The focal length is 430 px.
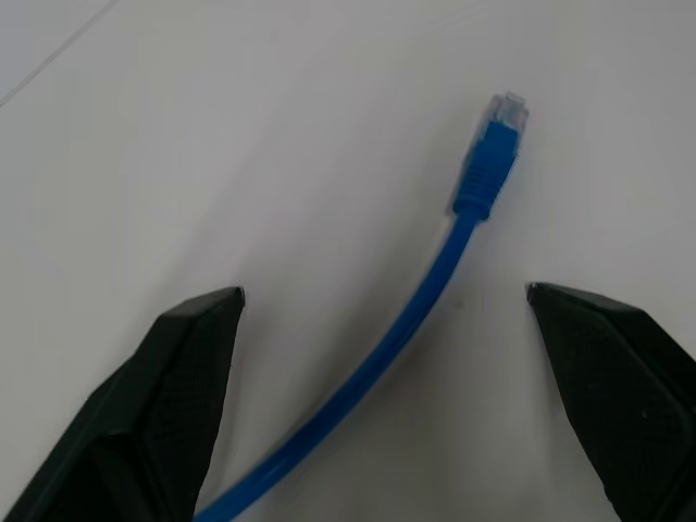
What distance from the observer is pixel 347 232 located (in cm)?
11.5

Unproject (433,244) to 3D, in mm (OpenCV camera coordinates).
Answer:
(24, -4, 112)

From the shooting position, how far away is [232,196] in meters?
0.122

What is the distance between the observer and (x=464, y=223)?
10.1 centimetres

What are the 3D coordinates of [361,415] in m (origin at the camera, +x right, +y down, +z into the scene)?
(0.005, 0.035, 0.096)

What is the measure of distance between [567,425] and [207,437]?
7.5cm

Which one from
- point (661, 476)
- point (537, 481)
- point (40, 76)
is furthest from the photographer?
point (40, 76)

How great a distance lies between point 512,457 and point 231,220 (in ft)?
0.295

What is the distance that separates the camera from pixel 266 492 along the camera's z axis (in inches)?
3.50

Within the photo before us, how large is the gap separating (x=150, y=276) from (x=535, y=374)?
9.9 centimetres

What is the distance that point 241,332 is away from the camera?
0.352 feet

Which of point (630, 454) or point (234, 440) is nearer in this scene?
point (630, 454)

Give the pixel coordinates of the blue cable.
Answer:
(419,317)

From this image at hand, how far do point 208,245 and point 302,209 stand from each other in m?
0.027

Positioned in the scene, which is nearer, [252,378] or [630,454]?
[630,454]

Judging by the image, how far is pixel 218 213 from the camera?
0.394 feet

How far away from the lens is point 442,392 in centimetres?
9.7

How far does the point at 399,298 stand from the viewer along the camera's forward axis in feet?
0.352
